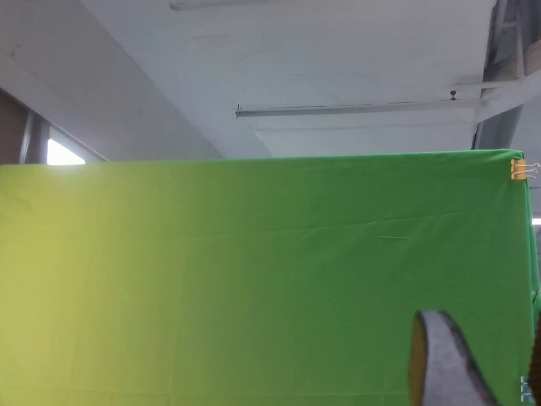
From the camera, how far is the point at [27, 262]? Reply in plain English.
The z-distance from the camera to the point at [27, 262] is 0.957 metres.

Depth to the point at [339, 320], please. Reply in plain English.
The point at [339, 320] is at a depth of 0.755 metres.

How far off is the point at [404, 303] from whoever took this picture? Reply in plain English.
The distance between the lens and the point at [404, 303] is 0.733 metres.

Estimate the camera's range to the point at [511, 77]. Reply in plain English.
In this image, the depth of the point at [511, 77] is roughly 2.208 metres.

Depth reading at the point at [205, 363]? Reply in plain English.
The point at [205, 363] sits 0.801 metres from the camera.

